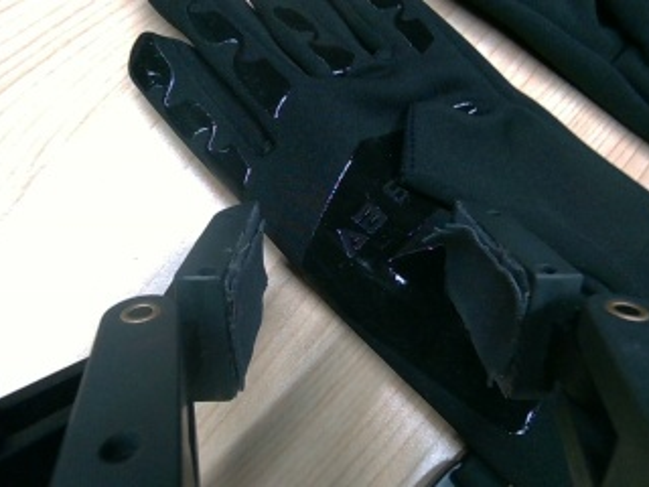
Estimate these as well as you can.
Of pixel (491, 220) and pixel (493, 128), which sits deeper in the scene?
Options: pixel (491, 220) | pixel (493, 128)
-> pixel (493, 128)
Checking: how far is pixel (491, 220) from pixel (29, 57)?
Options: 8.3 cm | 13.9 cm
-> 13.9 cm
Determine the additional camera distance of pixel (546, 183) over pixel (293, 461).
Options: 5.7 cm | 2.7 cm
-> 2.7 cm
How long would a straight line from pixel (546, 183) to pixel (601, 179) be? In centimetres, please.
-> 1.8 cm
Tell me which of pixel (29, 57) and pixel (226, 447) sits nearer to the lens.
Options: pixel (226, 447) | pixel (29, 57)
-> pixel (226, 447)
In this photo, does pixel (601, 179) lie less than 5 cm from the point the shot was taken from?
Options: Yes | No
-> No
